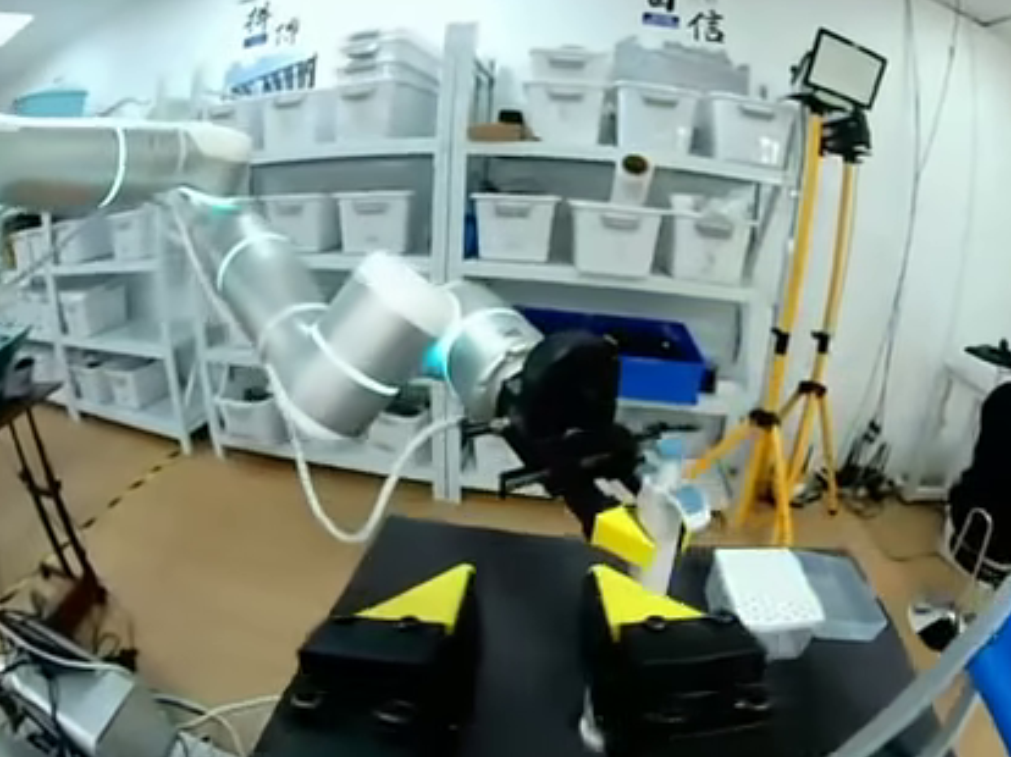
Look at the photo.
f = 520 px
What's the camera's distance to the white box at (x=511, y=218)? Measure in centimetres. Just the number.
166.3
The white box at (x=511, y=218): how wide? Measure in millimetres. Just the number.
247
